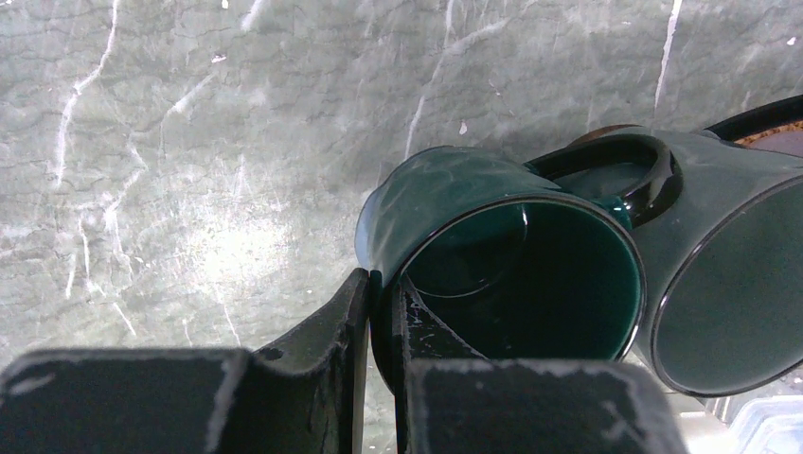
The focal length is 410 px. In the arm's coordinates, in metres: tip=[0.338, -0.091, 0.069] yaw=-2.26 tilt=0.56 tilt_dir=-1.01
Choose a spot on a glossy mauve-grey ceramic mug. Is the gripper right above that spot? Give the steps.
Glossy mauve-grey ceramic mug: pixel (712, 286)
Going straight down, the gripper lands at: (367, 226)
Gap right in the image ~ 0.153 m
Gap up in the image ~ -0.020 m
Image right, in the arm's axes = (cos(yaw), sin(yaw)) = (cos(-2.26), sin(-2.26)) = (-0.636, -0.772)
Image up, in the arm's axes = (-sin(yaw), cos(yaw)) = (0.772, -0.636)
Move = gap right * image right + gap up * image up = 0.153 * (-0.636, -0.772) + (-0.020) * (0.772, -0.636) = (-0.113, -0.105) m
Goal = tip + move = (0.338, -0.091) + (-0.113, -0.105) = (0.225, -0.196) m
Distance to move = sqrt((-0.113)**2 + (-0.105)**2) = 0.154 m
Lined up (within 0.02 m)? 0.154 >= 0.02, so no
